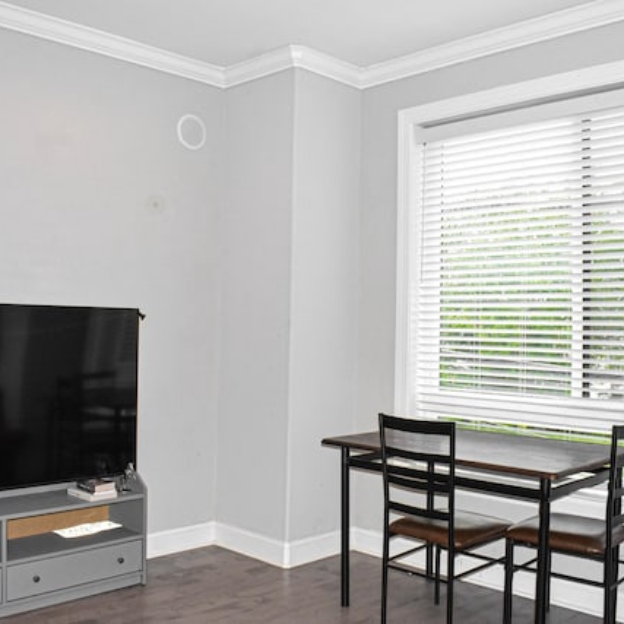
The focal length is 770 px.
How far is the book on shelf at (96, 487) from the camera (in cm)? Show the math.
Endpoints: (76, 487), (115, 484)
Physical size ≈ 19.6 cm
Size in pixels = √((115 − 76)² + (487 − 484)²) = 39 px
Depth = focal length × physical size / size in pixels = 770 × 19.6 / 39 = 387.0 cm
